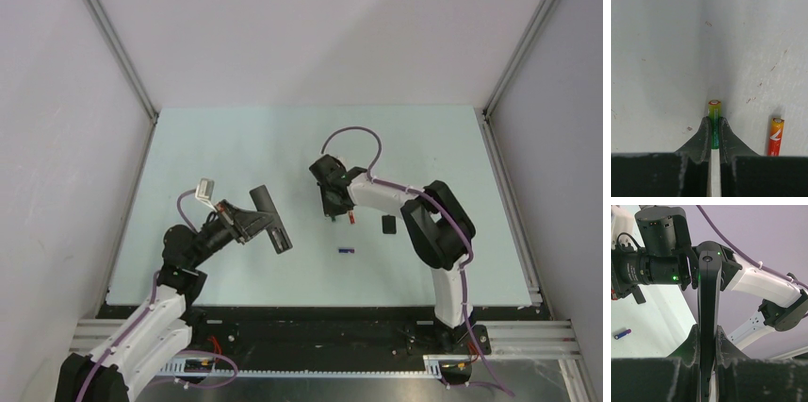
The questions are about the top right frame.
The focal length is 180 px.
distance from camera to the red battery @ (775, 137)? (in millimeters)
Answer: The depth is 144 mm.
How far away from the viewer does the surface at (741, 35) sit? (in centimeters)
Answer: About 12.4 cm from the camera.
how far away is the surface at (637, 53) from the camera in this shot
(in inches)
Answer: Depth: 5.3 in.
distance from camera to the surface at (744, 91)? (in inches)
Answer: Somewhere near 5.5 in.
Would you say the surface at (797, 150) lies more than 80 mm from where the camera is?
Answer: Yes
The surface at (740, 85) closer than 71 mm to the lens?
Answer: No
